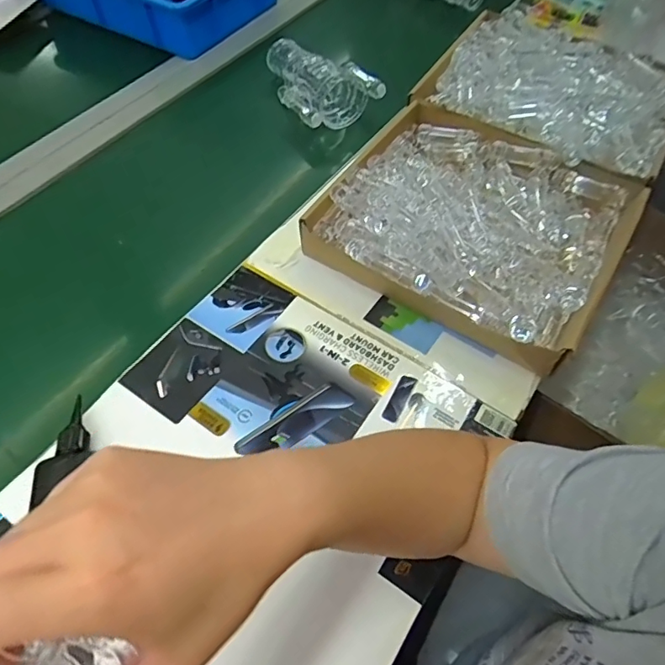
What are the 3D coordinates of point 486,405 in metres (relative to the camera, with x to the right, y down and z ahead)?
(0.147, 0.069, 0.491)

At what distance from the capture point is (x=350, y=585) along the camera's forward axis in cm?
40.7

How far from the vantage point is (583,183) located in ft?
1.99

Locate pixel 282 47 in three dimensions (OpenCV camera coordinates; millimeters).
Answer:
(-77, -436, 772)

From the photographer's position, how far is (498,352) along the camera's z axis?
20.03 inches

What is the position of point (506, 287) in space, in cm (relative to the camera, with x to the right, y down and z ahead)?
(18.0, -4.7, 52.9)

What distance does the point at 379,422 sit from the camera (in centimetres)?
48.1

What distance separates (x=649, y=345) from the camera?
2.468 feet

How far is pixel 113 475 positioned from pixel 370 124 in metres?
0.70

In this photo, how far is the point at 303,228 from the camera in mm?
559

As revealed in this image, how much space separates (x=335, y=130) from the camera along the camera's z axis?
737mm

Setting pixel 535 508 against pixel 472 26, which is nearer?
pixel 535 508

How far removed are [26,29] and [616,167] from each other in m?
1.01

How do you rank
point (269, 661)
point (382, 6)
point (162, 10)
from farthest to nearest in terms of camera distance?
point (382, 6), point (162, 10), point (269, 661)

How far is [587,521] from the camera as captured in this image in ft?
0.92

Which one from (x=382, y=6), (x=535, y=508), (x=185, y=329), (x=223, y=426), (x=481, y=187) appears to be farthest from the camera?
(x=382, y=6)

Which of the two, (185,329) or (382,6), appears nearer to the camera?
(185,329)

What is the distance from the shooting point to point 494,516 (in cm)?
32.8

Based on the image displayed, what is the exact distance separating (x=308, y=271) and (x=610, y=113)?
0.43 m

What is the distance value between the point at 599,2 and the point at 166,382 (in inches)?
42.18

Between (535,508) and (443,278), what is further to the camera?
(443,278)

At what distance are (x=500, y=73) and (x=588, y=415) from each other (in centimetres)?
47.4

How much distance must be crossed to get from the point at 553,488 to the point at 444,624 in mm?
325
